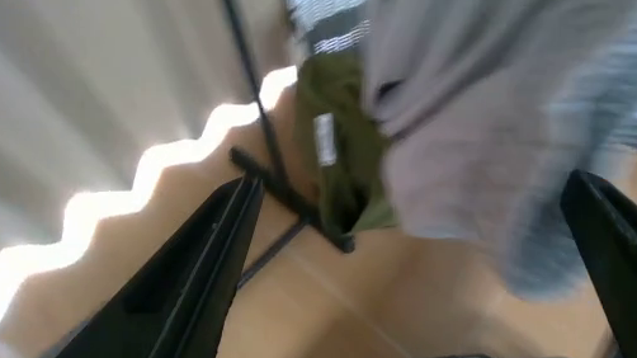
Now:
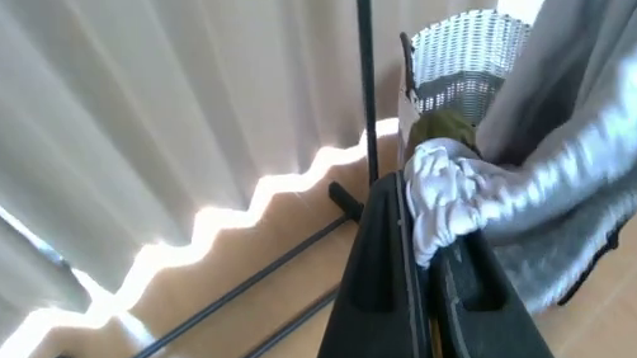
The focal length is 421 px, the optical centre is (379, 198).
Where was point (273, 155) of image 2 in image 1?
[155, 125]
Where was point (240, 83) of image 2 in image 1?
[76, 33]
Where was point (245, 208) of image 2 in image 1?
[128, 188]
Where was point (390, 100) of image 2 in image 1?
[291, 44]
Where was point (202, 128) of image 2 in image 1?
[34, 98]
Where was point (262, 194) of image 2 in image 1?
[147, 170]
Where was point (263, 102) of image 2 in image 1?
[118, 57]
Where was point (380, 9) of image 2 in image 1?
out of view
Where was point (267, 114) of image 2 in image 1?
[128, 73]
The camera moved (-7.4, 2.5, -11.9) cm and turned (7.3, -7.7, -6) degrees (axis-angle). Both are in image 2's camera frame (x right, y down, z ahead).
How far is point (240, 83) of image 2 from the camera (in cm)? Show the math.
Same point in image 1: (76, 33)
Lens distortion: small
Without the rotation = (76, 33) rotated by (-7.3, 7.7, 6) degrees = (178, 78)
Parallax in x = 178 - 240 = -62 px
Pixels from centre = 178 - 379 = -201 px
Depth = (focal length * move right - pixels from centre * move ahead) / parallax = (421 * (-7.4) - (-201) * (-11.9)) / (-62) = (-3115.4 - 2391.9) / (-62) = -5507.3 / (-62) = 88.8 cm
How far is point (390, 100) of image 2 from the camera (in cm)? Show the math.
Same point in image 1: (291, 44)
Lens distortion: small
Without the rotation = (291, 44) rotated by (-7.3, 7.7, 6) degrees = (364, 99)
Parallax in x = 364 - 390 = -26 px
Pixels from centre = 364 - 379 = -15 px
Depth = (focal length * move right - pixels from centre * move ahead) / parallax = (421 * (-7.4) - (-15) * (-11.9)) / (-26) = (-3115.4 - 178.5) / (-26) = -3293.9 / (-26) = 126.7 cm
